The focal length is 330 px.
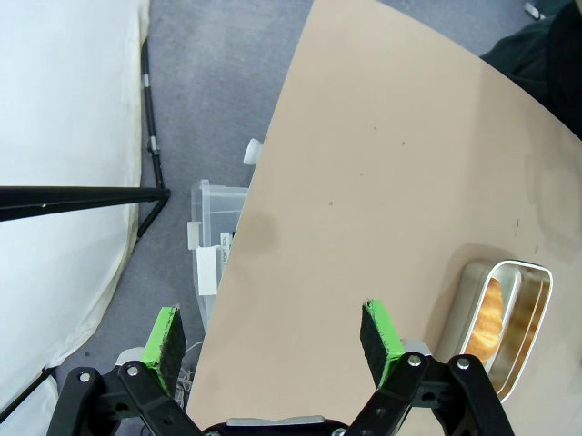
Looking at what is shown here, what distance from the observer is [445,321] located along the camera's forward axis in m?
0.34

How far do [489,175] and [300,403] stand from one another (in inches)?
13.05

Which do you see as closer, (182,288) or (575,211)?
(575,211)

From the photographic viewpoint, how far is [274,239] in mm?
299

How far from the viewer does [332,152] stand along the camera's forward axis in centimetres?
29.7

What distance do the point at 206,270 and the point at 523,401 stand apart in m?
0.81

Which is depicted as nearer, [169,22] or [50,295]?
[50,295]

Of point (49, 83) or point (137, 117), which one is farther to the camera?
point (137, 117)

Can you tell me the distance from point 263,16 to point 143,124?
606mm

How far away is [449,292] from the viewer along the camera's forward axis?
0.34 meters

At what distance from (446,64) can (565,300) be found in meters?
0.40

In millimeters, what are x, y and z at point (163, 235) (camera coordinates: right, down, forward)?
(-463, 48, 1135)

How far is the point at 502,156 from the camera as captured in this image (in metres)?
0.33

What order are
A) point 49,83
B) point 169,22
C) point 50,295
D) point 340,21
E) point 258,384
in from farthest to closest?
point 169,22, point 50,295, point 49,83, point 258,384, point 340,21

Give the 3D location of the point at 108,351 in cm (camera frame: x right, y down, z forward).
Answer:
(-75.6, 53.4, 115.3)

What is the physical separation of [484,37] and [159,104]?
150.7 centimetres

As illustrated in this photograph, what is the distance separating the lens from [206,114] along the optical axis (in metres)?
1.10

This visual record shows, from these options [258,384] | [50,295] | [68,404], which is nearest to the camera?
[68,404]

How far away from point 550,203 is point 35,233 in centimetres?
105.0

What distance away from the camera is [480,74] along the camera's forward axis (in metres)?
0.31

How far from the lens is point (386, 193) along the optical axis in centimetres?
31.0

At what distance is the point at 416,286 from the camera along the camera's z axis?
32.7cm

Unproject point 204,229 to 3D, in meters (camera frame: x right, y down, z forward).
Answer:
(-0.263, 0.021, 0.975)
